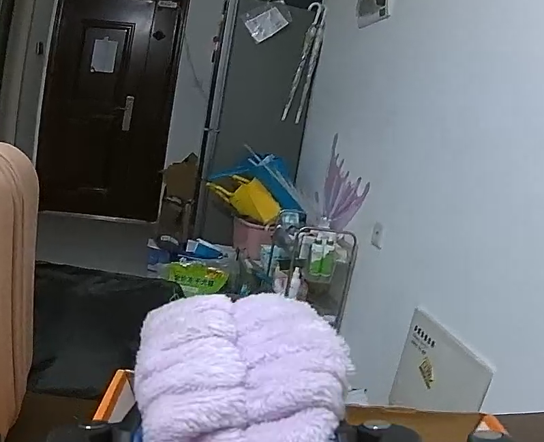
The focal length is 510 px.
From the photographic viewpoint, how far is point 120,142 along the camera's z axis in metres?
4.329

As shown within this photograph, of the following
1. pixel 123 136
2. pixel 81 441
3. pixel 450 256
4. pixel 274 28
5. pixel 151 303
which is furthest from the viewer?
pixel 123 136

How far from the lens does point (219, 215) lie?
284.1 centimetres

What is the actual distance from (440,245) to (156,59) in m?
3.524

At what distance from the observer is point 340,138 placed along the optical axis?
2314mm

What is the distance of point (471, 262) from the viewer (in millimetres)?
1240

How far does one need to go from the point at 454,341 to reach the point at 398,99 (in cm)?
91.8

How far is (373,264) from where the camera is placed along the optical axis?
1803mm

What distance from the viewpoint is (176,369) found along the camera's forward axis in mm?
120

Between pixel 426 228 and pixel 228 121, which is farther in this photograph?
pixel 228 121

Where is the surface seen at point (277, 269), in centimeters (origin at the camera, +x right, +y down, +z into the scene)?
(2.5, 20.4, 217.0)

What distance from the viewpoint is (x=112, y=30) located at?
4.086m

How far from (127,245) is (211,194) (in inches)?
50.99

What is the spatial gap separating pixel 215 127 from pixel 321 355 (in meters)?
2.732

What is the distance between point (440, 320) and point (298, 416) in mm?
1328

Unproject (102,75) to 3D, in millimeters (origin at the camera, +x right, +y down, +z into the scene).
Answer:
(-1442, -1293, 4150)

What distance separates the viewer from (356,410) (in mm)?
389

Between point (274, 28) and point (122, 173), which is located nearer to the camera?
point (274, 28)

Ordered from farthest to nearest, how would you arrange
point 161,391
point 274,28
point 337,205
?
point 274,28 > point 337,205 > point 161,391

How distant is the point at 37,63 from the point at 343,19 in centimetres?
266.9

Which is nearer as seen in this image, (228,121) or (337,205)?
(337,205)

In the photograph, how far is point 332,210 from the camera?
2.279 metres

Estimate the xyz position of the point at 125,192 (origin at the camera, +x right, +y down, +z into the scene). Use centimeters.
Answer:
(-130.5, -26.8, 443.7)
